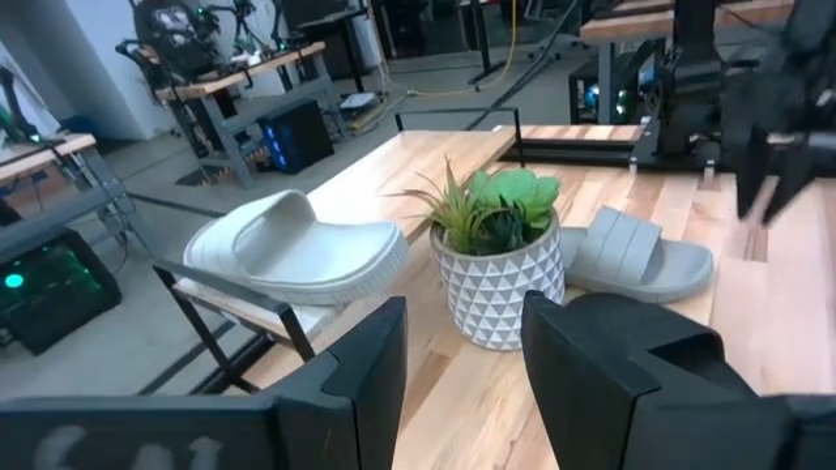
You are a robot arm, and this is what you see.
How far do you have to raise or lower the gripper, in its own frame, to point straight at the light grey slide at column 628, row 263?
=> down: 12.6 centimetres
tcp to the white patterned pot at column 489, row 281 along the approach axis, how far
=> 26.8 centimetres
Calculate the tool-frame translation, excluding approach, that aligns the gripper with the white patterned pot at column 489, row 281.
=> right: 5.2 centimetres, down: 11.9 centimetres
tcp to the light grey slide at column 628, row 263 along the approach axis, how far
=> 32.8 centimetres
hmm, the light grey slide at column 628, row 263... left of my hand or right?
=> right
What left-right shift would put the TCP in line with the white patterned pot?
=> right: 5.2 centimetres
